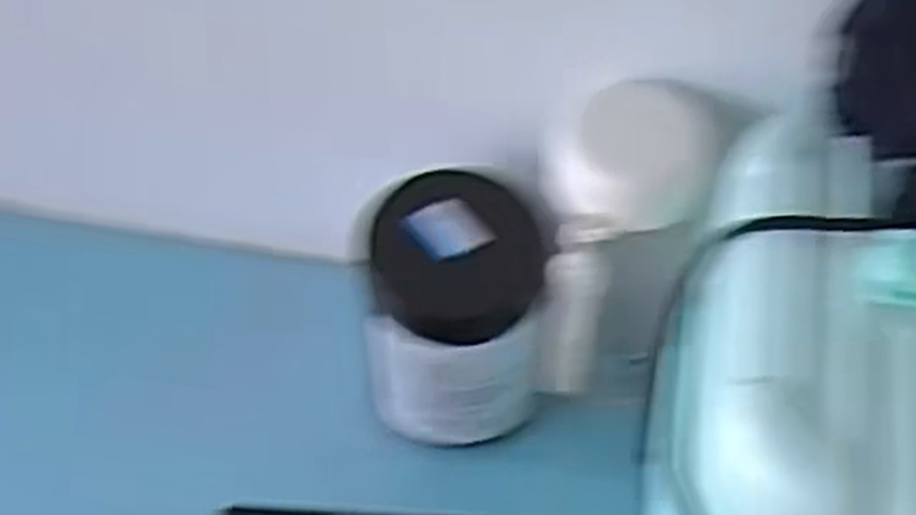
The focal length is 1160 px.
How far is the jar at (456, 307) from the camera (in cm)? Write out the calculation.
Edge pixels: (456, 169), (456, 446)
Actual span ≈ 13.9 cm
Span in pixels = 446 − 169 = 277 px
Depth = focal length × actual span ÷ span in pixels = 1160 × 13.9 ÷ 277 = 58.2 cm
